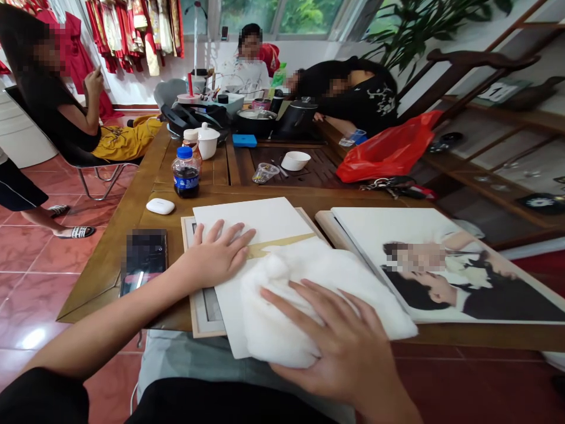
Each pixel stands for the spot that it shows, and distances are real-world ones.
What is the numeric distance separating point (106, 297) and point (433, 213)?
0.669m

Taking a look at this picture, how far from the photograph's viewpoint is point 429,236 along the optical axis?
1.654ft

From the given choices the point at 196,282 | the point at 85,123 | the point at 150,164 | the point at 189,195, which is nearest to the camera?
the point at 196,282

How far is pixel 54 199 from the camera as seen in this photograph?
93.7 cm

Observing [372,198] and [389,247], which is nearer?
[389,247]

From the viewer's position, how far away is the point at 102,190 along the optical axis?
1218mm

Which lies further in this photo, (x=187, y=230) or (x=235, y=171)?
(x=235, y=171)

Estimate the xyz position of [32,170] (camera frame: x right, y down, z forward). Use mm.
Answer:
(-2507, -623, 1140)

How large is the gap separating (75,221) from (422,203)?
66.45 inches

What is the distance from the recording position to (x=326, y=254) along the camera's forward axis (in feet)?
1.131

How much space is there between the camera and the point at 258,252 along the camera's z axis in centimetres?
32.4

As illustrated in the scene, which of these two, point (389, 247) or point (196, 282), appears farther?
point (389, 247)

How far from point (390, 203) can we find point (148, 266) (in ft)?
2.074

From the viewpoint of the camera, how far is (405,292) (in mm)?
379

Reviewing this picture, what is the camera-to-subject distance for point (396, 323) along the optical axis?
294 mm

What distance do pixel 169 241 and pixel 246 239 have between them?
0.154 m

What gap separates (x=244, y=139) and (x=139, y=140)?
24.97 inches

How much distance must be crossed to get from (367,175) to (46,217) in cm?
157.3

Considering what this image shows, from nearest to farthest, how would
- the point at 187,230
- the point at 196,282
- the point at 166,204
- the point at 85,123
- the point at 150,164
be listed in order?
the point at 196,282 < the point at 187,230 < the point at 166,204 < the point at 150,164 < the point at 85,123

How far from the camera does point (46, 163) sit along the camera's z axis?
1.241 meters

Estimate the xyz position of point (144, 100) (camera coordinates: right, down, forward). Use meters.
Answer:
(-2.027, -2.375, 2.466)

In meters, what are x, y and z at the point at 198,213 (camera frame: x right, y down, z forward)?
(-0.150, 0.002, 0.340)

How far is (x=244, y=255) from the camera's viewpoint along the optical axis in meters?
0.296
